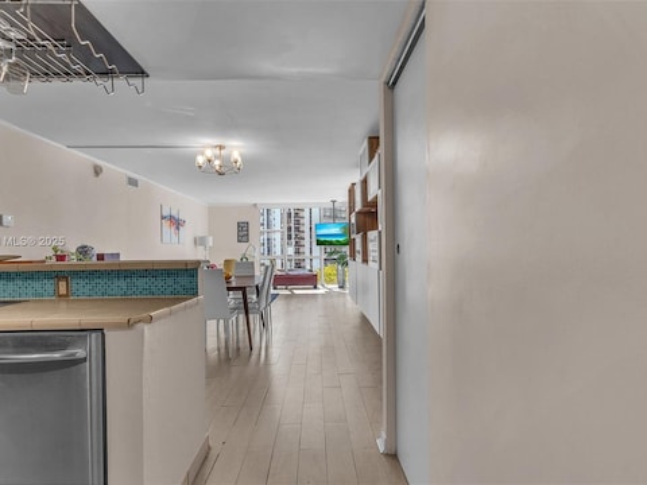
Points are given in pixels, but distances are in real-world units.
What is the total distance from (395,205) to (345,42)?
2.85ft

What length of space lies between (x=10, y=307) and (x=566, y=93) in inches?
90.8

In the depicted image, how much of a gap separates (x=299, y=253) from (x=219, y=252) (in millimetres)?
2484

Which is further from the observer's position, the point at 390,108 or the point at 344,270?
the point at 344,270

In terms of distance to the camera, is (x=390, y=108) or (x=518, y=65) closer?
(x=518, y=65)

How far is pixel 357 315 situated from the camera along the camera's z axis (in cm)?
700

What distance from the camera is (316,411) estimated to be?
2979 millimetres

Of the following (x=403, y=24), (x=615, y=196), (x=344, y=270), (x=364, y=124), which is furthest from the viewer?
(x=344, y=270)

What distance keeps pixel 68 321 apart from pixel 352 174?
6.67m

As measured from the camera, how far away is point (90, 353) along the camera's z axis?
1564 millimetres

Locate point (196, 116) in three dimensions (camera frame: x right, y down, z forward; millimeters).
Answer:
(-1297, -1284, 4355)

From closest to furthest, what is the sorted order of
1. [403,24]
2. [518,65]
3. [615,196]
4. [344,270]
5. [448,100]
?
1. [615,196]
2. [518,65]
3. [448,100]
4. [403,24]
5. [344,270]

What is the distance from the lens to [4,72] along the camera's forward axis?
1963 mm

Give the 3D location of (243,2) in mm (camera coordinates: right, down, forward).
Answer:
(-334, -1001, 1778)

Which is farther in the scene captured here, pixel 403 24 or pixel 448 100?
pixel 403 24

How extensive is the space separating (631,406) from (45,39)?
2.67 m

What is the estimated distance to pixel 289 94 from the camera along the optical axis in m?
3.76

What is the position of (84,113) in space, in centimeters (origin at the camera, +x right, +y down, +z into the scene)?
(-234, -126, 419)

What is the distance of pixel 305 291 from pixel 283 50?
909 centimetres

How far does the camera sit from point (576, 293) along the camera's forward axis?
659mm

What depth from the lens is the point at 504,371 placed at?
2.99ft

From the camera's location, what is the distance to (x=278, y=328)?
6035mm

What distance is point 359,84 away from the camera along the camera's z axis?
3553 mm
